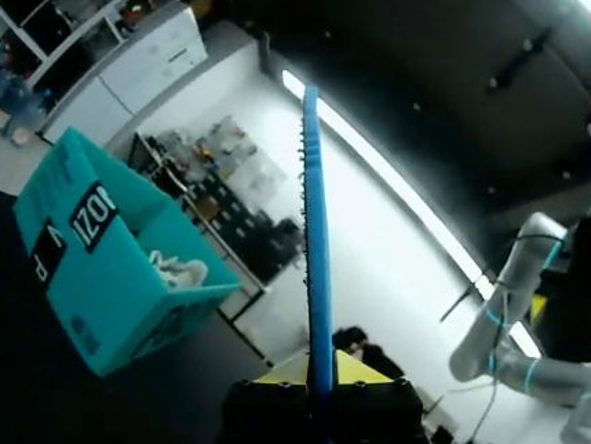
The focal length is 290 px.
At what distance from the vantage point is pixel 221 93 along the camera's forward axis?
354.4 centimetres

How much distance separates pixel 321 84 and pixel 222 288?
10.951ft

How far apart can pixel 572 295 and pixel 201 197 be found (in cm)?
300.7

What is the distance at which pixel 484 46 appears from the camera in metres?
1.595

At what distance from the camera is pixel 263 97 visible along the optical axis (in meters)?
3.657

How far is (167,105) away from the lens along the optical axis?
3.017m

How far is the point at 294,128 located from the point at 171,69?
1685 millimetres

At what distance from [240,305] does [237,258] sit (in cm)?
64.9

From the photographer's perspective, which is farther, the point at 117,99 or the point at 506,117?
the point at 117,99

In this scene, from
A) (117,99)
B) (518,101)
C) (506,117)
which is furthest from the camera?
(117,99)

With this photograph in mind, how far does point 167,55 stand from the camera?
8.150 feet

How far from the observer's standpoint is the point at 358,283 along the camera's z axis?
3.126 m

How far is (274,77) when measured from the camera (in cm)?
369.5

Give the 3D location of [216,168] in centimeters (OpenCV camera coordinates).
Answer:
(-94.0, -63.5, 335.3)

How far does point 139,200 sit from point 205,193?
2.435 meters

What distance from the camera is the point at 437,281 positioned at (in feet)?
10.261

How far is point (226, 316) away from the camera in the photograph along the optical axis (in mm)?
3032

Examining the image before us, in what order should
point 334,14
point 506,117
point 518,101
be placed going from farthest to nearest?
point 334,14 > point 506,117 > point 518,101

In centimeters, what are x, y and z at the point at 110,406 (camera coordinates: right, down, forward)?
(-21.4, 19.6, 22.7)

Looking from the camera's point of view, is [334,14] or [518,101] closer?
[518,101]

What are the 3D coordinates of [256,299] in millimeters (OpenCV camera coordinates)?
(-414, 810, 2969)

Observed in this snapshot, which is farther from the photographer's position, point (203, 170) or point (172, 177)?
point (203, 170)

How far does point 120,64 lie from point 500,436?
6.573 metres
